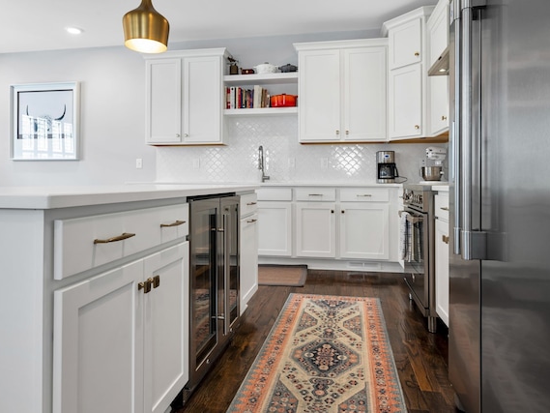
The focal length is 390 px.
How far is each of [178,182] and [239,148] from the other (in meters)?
0.86

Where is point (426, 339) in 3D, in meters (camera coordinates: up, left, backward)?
(-0.76, -0.87, -2.23)

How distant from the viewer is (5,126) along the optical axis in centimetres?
504

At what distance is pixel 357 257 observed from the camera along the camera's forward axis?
3972 millimetres

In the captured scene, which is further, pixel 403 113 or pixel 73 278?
pixel 403 113

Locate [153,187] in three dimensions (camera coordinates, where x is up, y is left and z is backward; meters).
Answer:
(0.08, 0.51, -1.59)

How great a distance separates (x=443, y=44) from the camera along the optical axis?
3142 mm

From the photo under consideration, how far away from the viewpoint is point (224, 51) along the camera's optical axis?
4314mm

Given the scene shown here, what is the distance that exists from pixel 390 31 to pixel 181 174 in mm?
2846

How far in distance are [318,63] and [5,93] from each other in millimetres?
4129

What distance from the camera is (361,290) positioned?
331 centimetres

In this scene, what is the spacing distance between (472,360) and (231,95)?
12.3 ft

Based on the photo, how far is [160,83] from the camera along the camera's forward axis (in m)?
4.43

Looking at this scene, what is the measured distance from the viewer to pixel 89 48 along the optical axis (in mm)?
4866

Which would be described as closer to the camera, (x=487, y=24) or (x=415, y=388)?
(x=487, y=24)

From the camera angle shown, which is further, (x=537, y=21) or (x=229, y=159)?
(x=229, y=159)

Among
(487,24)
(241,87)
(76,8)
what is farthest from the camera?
(241,87)

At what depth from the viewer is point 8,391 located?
0.75 metres

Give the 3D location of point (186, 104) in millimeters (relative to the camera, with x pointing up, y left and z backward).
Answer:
(1161, 1019, -4399)

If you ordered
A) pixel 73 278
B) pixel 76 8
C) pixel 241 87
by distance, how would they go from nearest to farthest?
pixel 73 278 < pixel 76 8 < pixel 241 87

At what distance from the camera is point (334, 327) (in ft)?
7.80

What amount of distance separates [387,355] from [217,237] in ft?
3.50

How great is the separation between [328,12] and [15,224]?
3.90 meters
